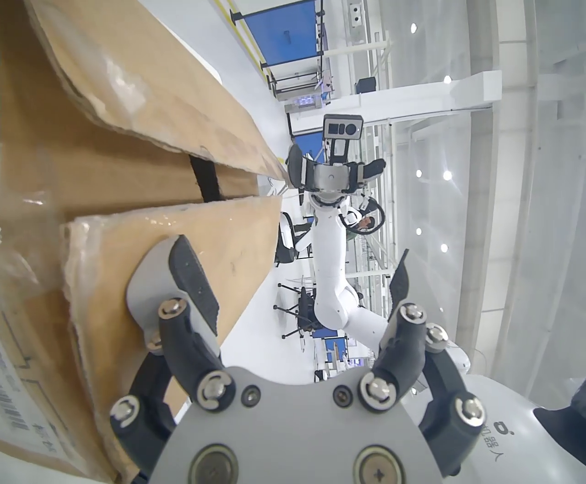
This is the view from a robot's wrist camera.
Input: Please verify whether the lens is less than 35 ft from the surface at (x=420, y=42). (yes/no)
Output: yes
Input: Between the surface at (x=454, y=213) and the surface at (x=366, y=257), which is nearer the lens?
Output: the surface at (x=454, y=213)
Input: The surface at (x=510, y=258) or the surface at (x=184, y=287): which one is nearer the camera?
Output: the surface at (x=184, y=287)
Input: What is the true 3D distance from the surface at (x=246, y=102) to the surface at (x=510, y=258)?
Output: approximately 23.4 ft
